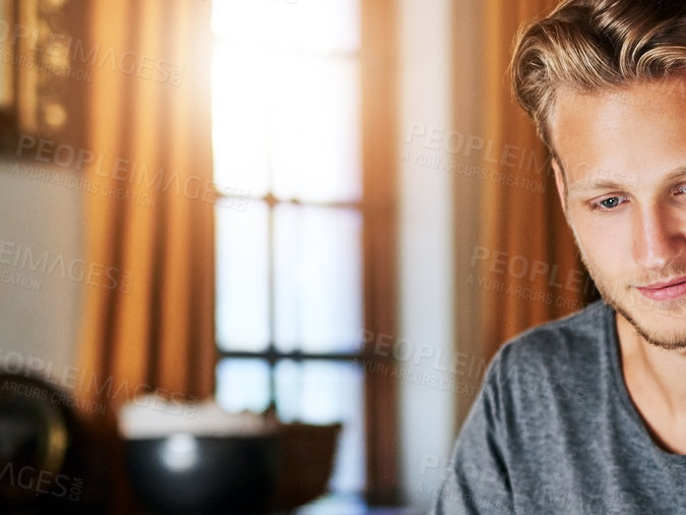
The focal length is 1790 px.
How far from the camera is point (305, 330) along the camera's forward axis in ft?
13.5

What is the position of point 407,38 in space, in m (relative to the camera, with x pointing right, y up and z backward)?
(0.16, 0.52, -4.34)

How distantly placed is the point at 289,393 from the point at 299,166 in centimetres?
53

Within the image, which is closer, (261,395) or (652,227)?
(652,227)

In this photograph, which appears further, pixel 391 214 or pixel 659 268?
pixel 391 214

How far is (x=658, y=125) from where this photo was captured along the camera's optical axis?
1.61 metres

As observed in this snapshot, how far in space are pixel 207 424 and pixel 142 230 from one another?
615 millimetres

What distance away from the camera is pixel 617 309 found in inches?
67.7

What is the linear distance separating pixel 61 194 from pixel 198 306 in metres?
0.37

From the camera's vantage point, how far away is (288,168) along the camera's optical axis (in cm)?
414

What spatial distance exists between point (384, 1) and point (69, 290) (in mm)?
1242

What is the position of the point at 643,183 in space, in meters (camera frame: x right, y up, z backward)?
(0.27, 0.07, -1.61)

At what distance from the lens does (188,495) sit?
3.11 m

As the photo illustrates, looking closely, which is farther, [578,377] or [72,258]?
[72,258]

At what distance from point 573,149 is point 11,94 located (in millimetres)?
1980

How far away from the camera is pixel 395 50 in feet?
14.2

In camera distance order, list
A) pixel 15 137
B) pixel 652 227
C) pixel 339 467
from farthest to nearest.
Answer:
pixel 339 467 > pixel 15 137 > pixel 652 227

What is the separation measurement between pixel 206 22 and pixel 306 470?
3.23 ft

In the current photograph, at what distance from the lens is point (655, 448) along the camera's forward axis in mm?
1703

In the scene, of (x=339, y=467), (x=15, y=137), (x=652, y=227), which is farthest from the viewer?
(x=339, y=467)

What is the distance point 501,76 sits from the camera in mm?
4251

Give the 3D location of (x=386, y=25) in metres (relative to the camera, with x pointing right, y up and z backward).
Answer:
(0.11, 0.56, -4.35)

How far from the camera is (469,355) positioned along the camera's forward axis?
4249 mm
